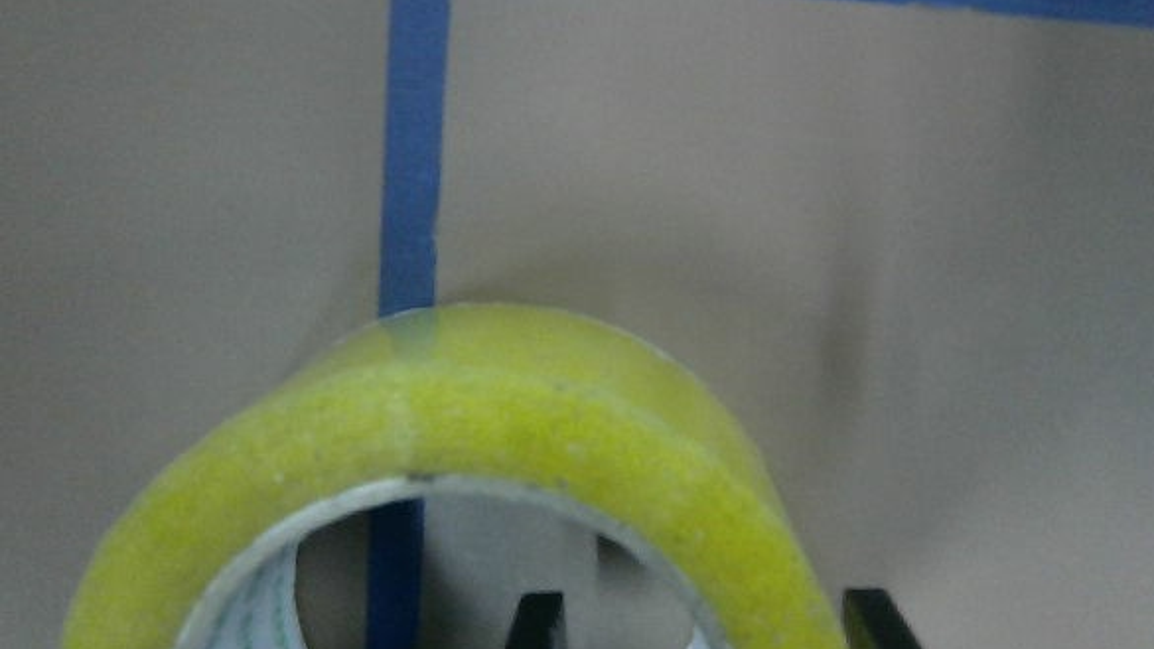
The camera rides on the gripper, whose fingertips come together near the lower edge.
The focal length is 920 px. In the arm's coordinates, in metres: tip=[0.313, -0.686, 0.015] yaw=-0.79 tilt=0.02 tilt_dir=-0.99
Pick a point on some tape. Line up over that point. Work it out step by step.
Tape: pixel (541, 409)
Spot straight below the gripper: (702, 645)
Gap right in the picture ≈ -0.024 m
Gap up in the picture ≈ 0.050 m
Picture right, in the arm's axes = (cos(yaw), sin(yaw)) = (cos(-0.79), sin(-0.79)) = (0.704, -0.710)
Picture up, in the arm's axes = (-sin(yaw), cos(yaw)) = (0.710, 0.704)
Move = gap right × picture right + gap up × picture up = -0.024 × (0.704, -0.710) + 0.050 × (0.710, 0.704) = (0.019, 0.052) m
Target = tip + move = (0.313, -0.686) + (0.019, 0.052) = (0.332, -0.634) m
Distance to move = √(0.019² + 0.052²) = 0.055 m
Lined up already (within 0.02 m)? 0.055 ≥ 0.02, so no
